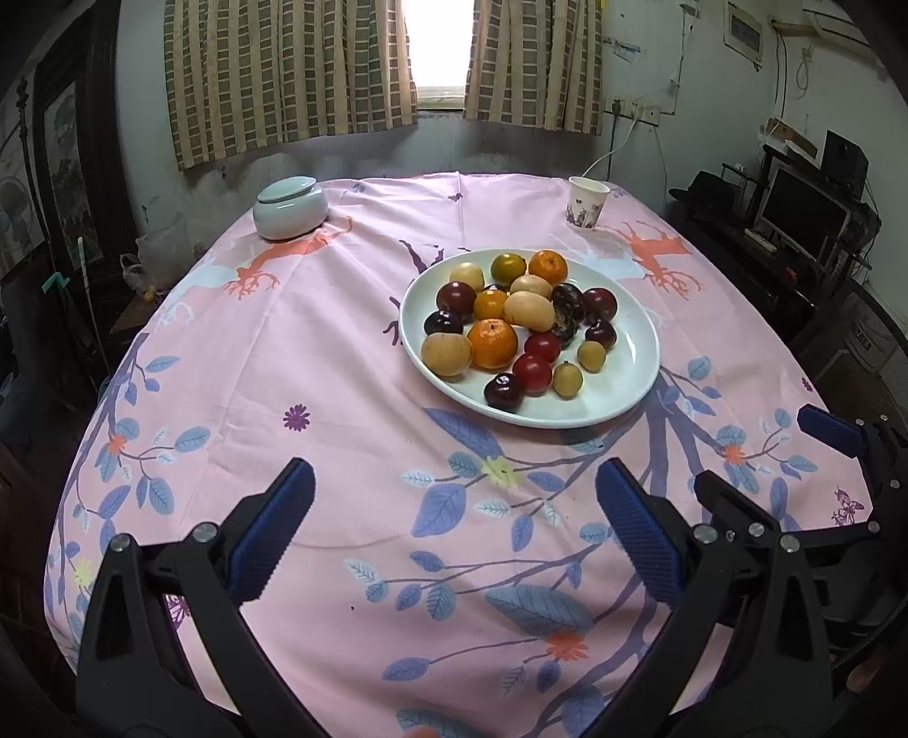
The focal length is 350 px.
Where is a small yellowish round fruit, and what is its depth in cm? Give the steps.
Pixel: (468, 272)
Edge pixels: (453, 268), (484, 282)
Apparent size = sqrt((484 - 453)^2 + (282 - 268)^2) = 34 px
True size: about 3.7 cm
Depth = focal length * true size / apparent size = 350 * 3.7 / 34 = 38.1 cm
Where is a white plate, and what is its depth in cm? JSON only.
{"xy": [610, 393], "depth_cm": 29.0}
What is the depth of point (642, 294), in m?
0.407
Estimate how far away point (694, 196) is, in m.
1.004
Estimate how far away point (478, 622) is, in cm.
16.8
